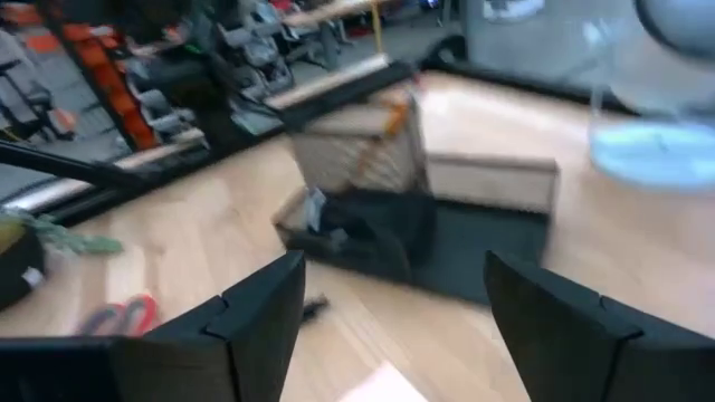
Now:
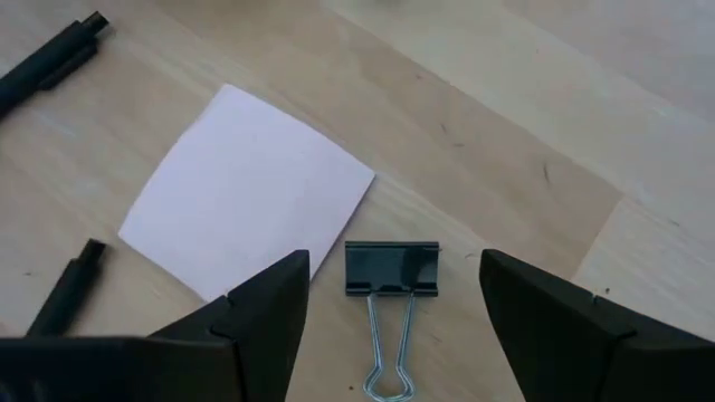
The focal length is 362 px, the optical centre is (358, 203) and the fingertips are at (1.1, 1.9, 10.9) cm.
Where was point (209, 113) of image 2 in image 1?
[370, 380]
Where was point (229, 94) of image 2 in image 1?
[386, 370]
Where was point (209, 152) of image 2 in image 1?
out of view
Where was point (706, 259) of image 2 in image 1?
out of view
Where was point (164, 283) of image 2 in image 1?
out of view
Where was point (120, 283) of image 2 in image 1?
out of view
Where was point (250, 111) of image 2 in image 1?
[398, 387]
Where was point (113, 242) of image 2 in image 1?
out of view
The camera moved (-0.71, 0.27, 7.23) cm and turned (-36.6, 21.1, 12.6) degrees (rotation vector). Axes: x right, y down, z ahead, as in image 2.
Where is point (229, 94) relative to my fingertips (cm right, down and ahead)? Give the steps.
Match in image 1: (386, 370)
Lens distortion: small
Without the rotation = (386, 370) rotated by (36.6, -21.1, -12.6) degrees = (258, 133)
Disparity in y = 133 - 94 = 39 px
Pixels from centre = 133 - 203 = -70 px
Depth = (focal length · move down - pixels from centre · move ahead) / disparity = (362 · 0.27 - (-70) · 7.23) / 39 = (97.74 - (-506.1)) / 39 = 603.84 / 39 = 15.5 cm
Right of the camera = (x - centre x) · depth / focal length = (229 - 358) · 15.5 / 362 = -5.5 cm
Down from the camera = (y - centre y) · depth / focal length = (94 - 203) · 15.5 / 362 = -4.7 cm
Offset = (right, down, depth) - fingertips = (-5.5, -4.7, 15.5) - (1.1, 1.9, 10.9) = (-6.6, -6.6, 4.6) cm
If I closed now, would that point be between the fingertips? no
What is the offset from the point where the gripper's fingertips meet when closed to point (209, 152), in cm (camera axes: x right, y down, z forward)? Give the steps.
Match in image 1: out of view, so can't triangulate
Depth by eye ≈ 14.2 cm
Right of the camera = (x - centre x) · depth / focal length = (209 - 358) · 14.2 / 362 = -5.8 cm
Down from the camera = (y - centre y) · depth / focal length = (152 - 203) · 14.2 / 362 = -2.0 cm
Offset = (right, down, depth) - fingertips = (-5.8, -2.0, 14.2) - (1.1, 1.9, 10.9) = (-6.9, -3.9, 3.3) cm
If I closed now, would that point be between the fingertips? no
